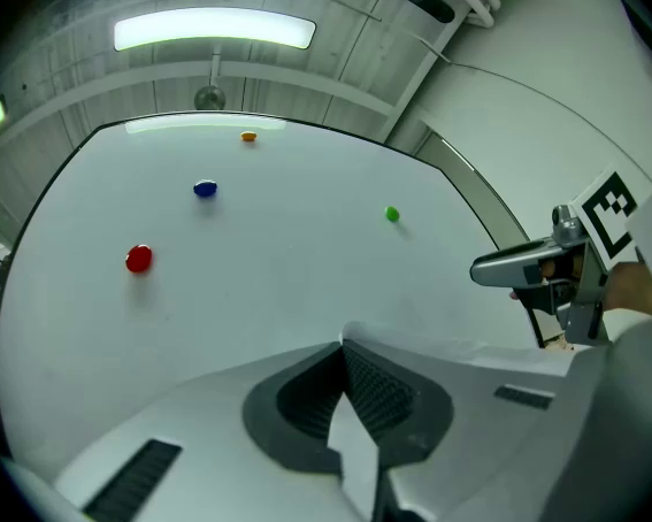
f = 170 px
[request] Which is nearest the camera out of the point at (266, 182) and the orange magnet near (250, 136)?
[reply] the point at (266, 182)
[request] Give me the depth of the point at (254, 263).
[reply] about 174 millimeters
[request] checking depth order, the point at (351, 139) or the point at (447, 293) nearer the camera?
[reply] the point at (447, 293)
[request] Is the point at (245, 186) less than 100 millimeters out from the lens?
[reply] nope
[request] Work out how far the point at (404, 251) is from the camera's viewpoint.
[reply] about 258 millimeters
[request] How far into the scene is the point at (219, 368), counting from the camera?
[reply] about 120 millimeters
[request] distance the orange magnet near (250, 136) and the point at (266, 182)
[reply] about 136 millimeters
